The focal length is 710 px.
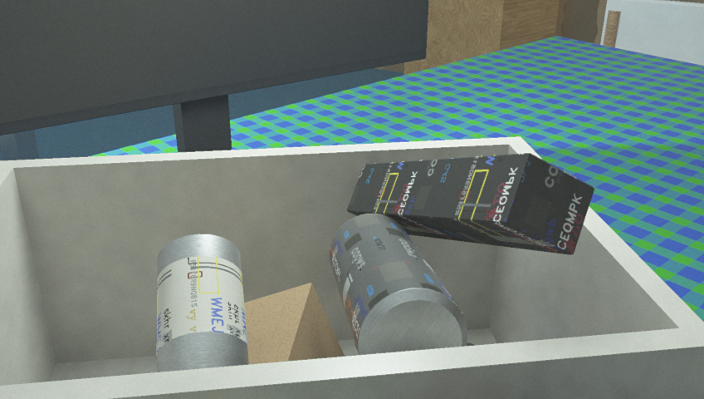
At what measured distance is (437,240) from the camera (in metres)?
0.561

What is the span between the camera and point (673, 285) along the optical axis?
67.3cm

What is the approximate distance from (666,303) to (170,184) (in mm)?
332

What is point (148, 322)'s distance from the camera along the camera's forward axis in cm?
55.6

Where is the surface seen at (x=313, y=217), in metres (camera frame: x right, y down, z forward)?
(-0.029, 0.013, 0.537)

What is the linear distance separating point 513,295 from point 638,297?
18.4 centimetres

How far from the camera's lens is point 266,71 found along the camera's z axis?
78.9 centimetres

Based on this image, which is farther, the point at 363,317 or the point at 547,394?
the point at 363,317

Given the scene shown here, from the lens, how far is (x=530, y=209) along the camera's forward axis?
1.119 ft

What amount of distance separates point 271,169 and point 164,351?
0.617 ft

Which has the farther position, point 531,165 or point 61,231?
point 61,231

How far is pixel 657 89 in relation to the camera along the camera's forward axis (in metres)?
1.241

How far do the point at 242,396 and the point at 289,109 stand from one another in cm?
87.4

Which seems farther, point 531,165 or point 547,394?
point 531,165

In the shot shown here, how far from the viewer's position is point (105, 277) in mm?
534

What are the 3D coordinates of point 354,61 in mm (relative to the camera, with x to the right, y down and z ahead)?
(2, -165, 850)

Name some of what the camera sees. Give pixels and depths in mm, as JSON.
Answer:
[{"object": "can", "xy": [392, 290], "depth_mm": 333}, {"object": "box", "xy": [479, 200], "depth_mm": 362}, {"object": "monitor", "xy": [186, 56], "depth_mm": 730}]

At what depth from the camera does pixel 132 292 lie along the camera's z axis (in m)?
0.543
